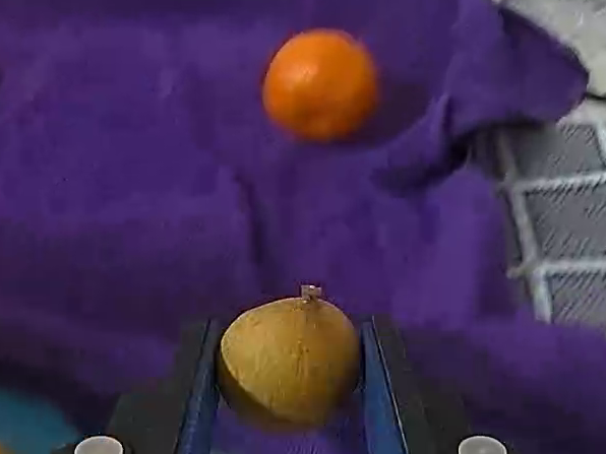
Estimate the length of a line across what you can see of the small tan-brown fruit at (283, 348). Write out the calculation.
Real span: about 2.5 cm
Opposite edges: (265, 304), (316, 429)
Span in pixels = sqrt((316 - 265)^2 + (429 - 304)^2) = 135 px
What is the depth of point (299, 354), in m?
0.105
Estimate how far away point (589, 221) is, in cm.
20.8
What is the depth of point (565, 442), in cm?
13.6
